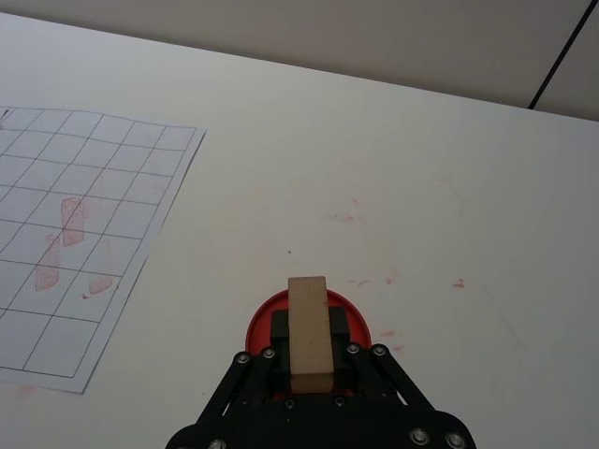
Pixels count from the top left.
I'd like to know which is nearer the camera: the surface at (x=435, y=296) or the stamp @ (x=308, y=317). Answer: the stamp @ (x=308, y=317)
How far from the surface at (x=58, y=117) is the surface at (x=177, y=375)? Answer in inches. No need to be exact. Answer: about 9 in
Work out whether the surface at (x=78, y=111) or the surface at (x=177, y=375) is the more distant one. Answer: the surface at (x=78, y=111)
